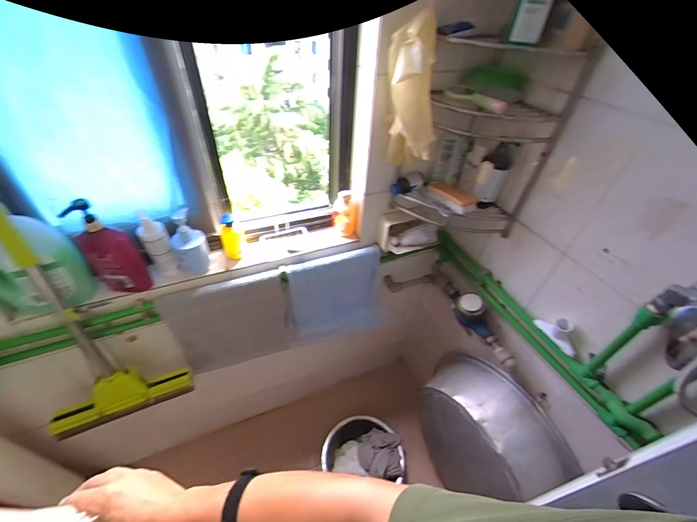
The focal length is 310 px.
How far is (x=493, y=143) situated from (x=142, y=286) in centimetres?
95.2

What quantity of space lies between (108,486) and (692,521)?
543 millimetres

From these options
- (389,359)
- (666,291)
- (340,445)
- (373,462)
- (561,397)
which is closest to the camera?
(666,291)

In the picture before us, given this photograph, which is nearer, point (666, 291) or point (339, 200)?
point (666, 291)

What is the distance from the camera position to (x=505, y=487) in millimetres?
869

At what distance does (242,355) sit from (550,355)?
0.939m

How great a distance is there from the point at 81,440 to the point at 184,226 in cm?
104.8

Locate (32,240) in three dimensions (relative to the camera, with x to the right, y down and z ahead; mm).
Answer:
(-619, -40, 602)

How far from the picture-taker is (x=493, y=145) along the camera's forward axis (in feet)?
2.555

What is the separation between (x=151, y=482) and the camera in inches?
15.54

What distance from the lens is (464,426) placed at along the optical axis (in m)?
0.961

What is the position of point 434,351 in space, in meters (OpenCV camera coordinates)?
(0.394, 0.414, 1.412)

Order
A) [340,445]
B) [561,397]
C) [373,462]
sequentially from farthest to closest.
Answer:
[340,445] > [373,462] > [561,397]

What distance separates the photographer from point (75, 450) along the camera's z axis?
114.0 centimetres

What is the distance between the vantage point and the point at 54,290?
2.151 feet

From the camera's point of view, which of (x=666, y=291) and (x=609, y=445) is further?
(x=609, y=445)

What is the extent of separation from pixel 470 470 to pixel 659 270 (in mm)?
826

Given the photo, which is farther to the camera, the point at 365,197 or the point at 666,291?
the point at 365,197

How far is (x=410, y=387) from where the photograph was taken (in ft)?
4.891

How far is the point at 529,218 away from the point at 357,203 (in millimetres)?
572

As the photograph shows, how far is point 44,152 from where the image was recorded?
63.0 centimetres

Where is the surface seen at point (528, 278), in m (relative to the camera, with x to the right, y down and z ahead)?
(0.481, 0.048, 0.821)

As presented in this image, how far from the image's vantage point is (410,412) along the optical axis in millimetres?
1464
